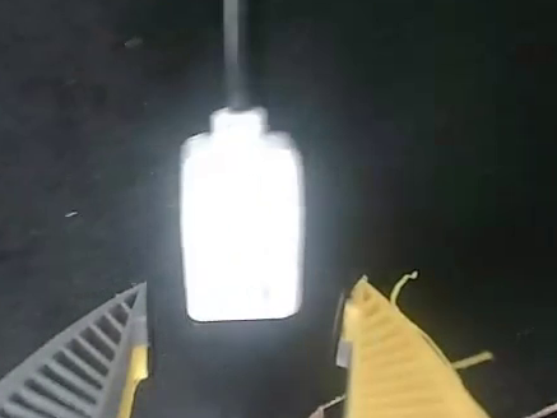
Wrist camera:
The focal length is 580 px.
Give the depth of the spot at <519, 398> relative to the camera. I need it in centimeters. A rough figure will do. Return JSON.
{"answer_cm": 21}
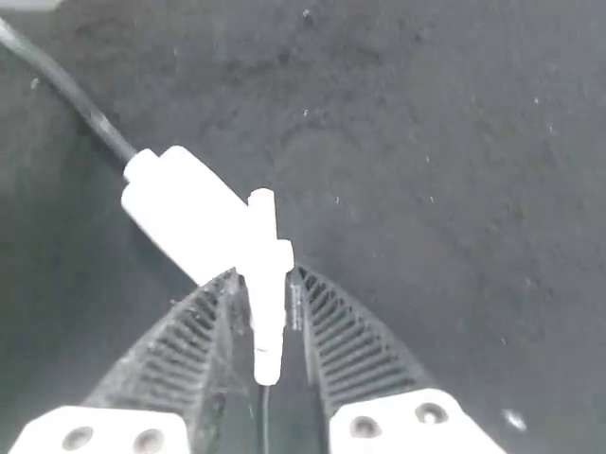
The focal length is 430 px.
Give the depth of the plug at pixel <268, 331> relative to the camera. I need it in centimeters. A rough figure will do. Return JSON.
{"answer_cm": 12}
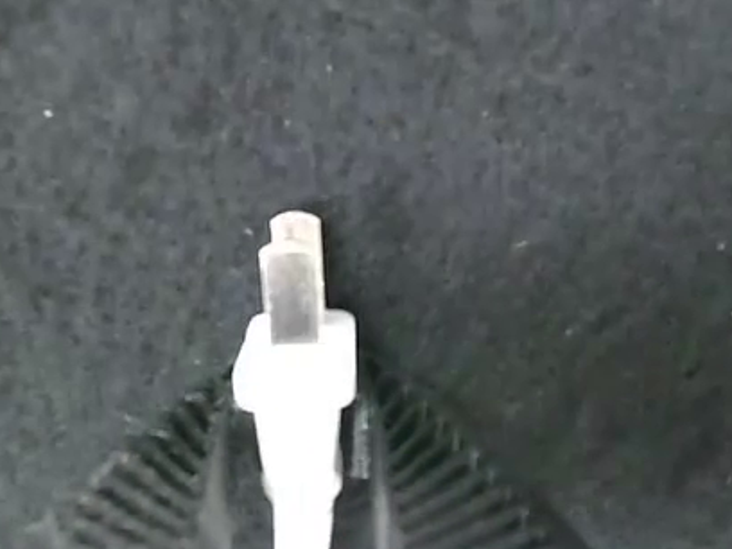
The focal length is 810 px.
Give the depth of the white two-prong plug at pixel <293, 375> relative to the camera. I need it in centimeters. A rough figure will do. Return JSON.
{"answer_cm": 10}
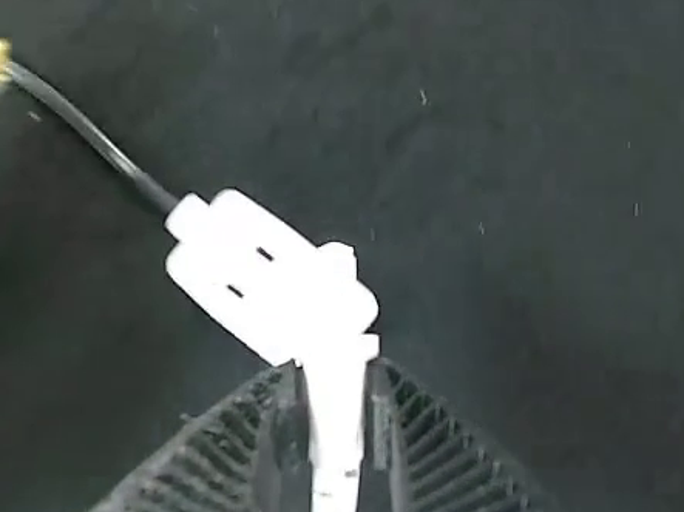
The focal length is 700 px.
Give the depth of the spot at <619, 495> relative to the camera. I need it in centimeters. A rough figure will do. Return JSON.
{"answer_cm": 19}
